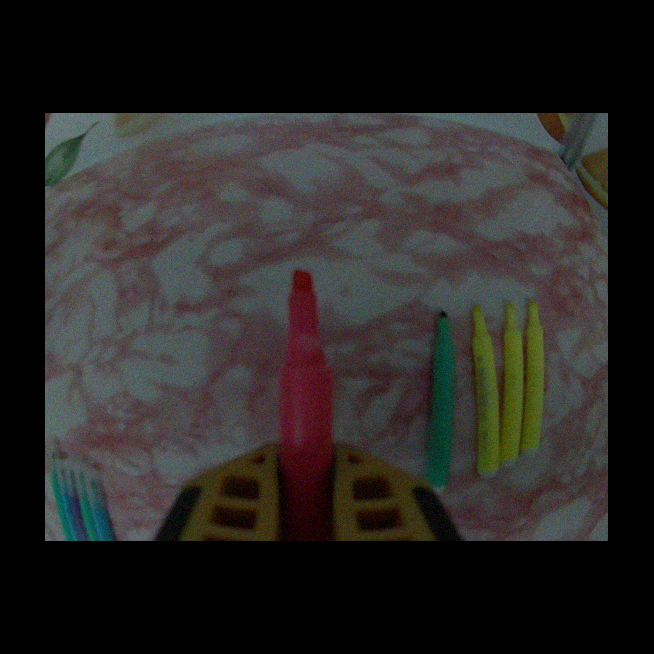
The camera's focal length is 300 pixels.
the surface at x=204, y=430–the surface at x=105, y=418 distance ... 9.9 cm.
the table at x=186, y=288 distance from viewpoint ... 22.3 cm.
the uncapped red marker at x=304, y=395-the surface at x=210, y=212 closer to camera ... The uncapped red marker at x=304, y=395.
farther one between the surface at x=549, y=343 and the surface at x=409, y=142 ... The surface at x=409, y=142.
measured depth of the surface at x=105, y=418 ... 18.5 cm.
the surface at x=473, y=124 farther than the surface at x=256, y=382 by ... 10.7 cm.
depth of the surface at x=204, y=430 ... 17.9 cm.
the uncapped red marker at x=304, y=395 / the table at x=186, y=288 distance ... 18.3 cm.
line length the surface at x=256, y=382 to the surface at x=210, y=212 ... 16.4 cm.
